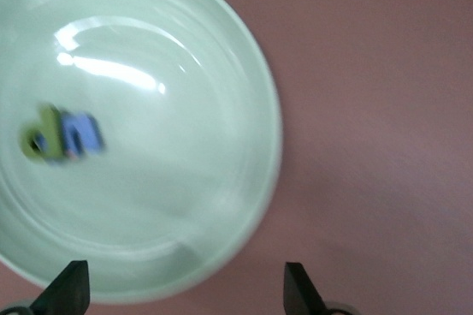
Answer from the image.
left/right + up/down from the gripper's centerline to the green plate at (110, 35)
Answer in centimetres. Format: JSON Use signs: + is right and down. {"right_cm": -4.9, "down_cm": -13.1}
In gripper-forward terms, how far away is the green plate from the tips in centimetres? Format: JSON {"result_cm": 4.9}
